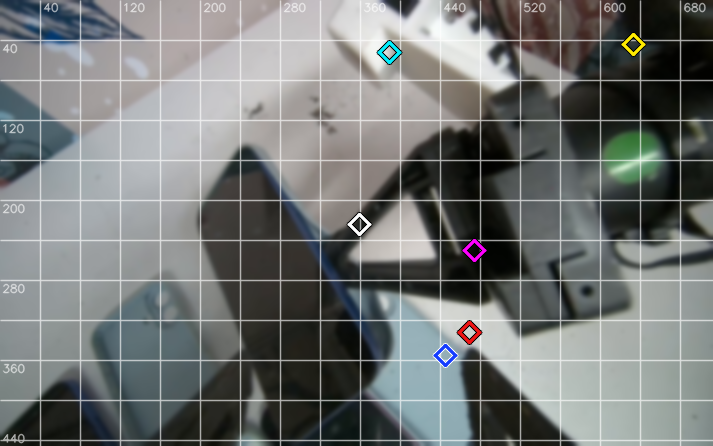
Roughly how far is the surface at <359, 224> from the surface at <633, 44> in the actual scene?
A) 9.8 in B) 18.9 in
B) 18.9 in

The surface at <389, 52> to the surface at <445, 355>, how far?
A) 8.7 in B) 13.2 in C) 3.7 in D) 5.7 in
A) 8.7 in

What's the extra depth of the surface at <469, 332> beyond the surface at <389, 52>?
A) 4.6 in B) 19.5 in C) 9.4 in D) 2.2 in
A) 4.6 in

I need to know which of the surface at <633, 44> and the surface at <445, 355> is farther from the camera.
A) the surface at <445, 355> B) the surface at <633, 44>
B) the surface at <633, 44>

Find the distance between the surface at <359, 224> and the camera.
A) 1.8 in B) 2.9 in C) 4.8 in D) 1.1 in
C) 4.8 in

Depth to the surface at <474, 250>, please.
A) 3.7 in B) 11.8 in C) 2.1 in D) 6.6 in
A) 3.7 in

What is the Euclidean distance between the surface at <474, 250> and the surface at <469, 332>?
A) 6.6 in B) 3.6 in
A) 6.6 in

